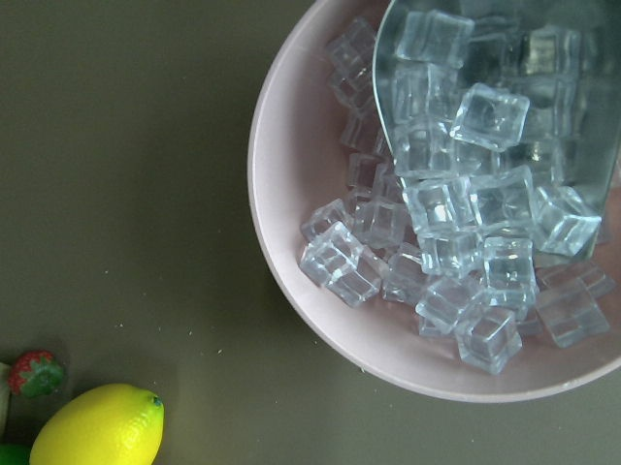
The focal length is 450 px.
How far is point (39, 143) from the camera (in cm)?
31.9
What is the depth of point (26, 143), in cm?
32.0
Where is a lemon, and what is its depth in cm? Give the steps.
Pixel: (111, 425)
Endpoints: (45, 424), (162, 424)
Size in the image = 162 - 45 = 117 px
Actual size ≈ 7.2 cm
Distance = focal length · actual size / size in the image = 450 · 7.2 / 117 = 27.7 cm
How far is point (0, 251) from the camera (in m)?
0.329
